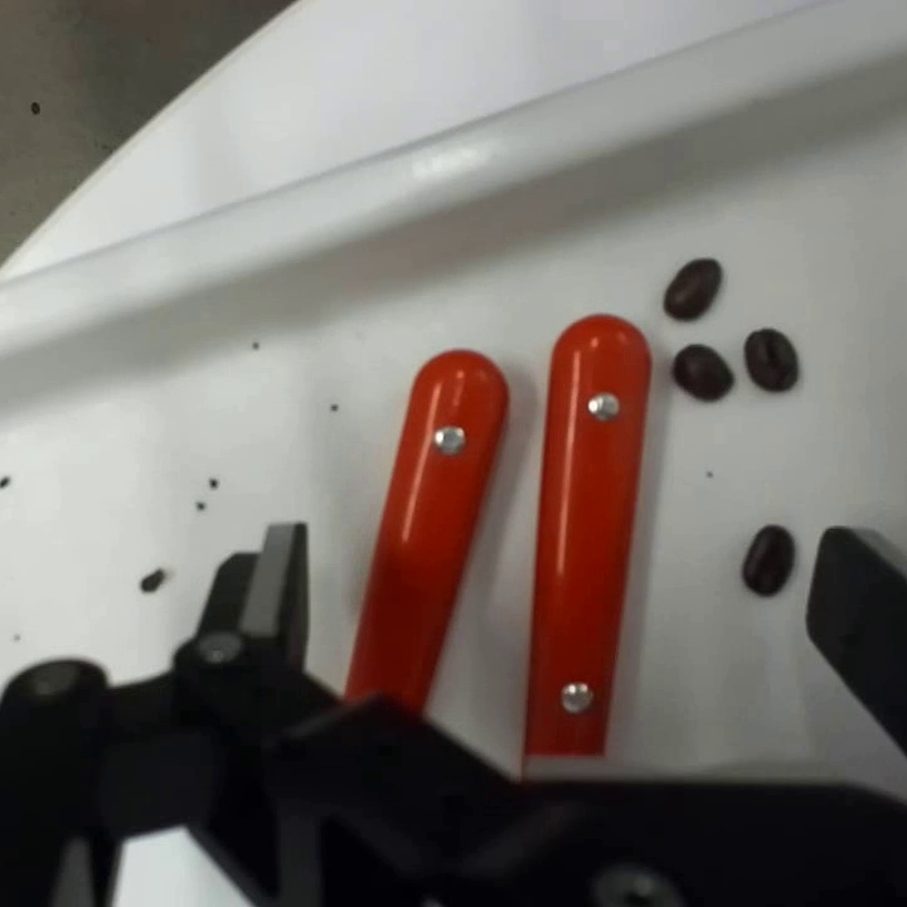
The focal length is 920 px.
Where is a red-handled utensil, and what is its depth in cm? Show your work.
Location: (451, 432)
Opposite edges: (382, 518), (472, 539)
Span in the image = √((472 − 382)² + (539 − 518)²) = 92 px
Real span ≈ 1.6 cm
Depth = focal length × real span / span in the image = 920 × 1.6 / 92 = 16.0 cm
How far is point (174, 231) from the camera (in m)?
0.15
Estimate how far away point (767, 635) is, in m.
0.16
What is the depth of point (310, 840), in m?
0.10
